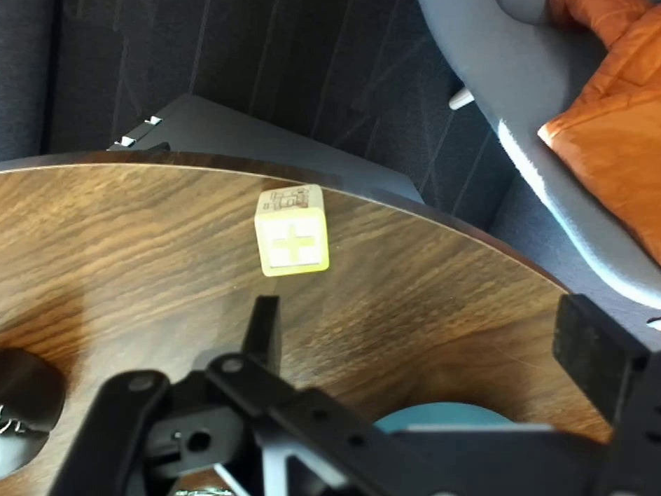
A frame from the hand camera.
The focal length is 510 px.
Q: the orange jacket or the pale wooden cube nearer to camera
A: The pale wooden cube.
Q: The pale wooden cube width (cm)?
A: Approximately 3.0 centimetres.
